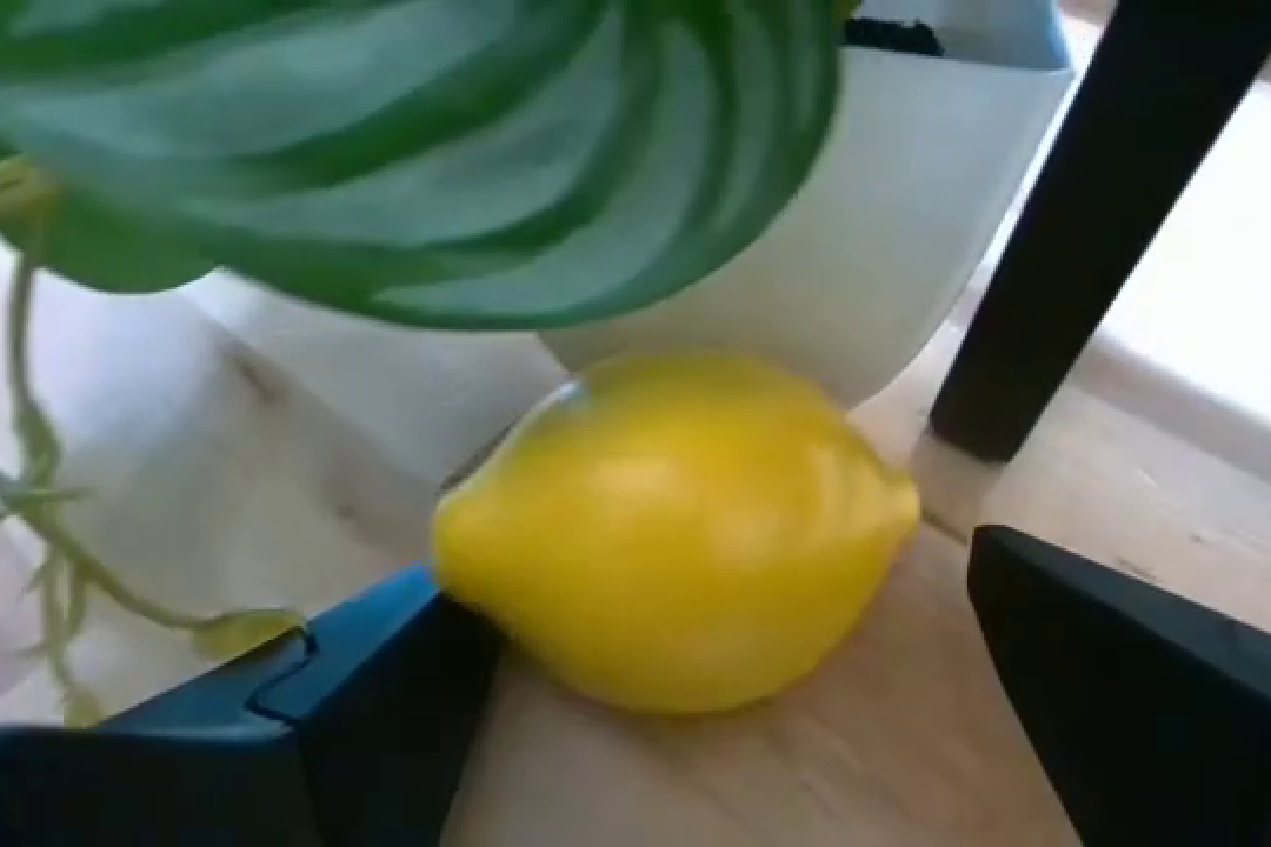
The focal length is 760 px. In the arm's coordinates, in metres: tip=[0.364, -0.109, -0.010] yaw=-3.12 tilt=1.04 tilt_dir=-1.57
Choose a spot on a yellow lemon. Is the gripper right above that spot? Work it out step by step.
Yellow lemon: pixel (671, 523)
Going straight down, the gripper lands at: (755, 552)
Gap right in the image ≈ -0.012 m
Gap up in the image ≈ -0.014 m (as if seen from straight overhead; perspective puts the point's pixel above the landing spot)
Image right, in the arm's axes = (cos(yaw), sin(yaw)) = (cos(-3.12), sin(-3.12)) = (-1.000, -0.022)
Image up, in the arm's axes = (-sin(yaw), cos(yaw)) = (0.022, -1.000)
Move = gap right × image right + gap up × image up = -0.012 × (-1.000, -0.022) + (-0.014) × (0.022, -1.000) = (0.012, 0.014) m
Target = tip + move = (0.364, -0.109) + (0.012, 0.014) = (0.376, -0.095) m
Distance to move = √(0.012² + 0.014²) = 0.018 m
Lined up (within 0.02 m)? 0.018 < 0.02, so yes
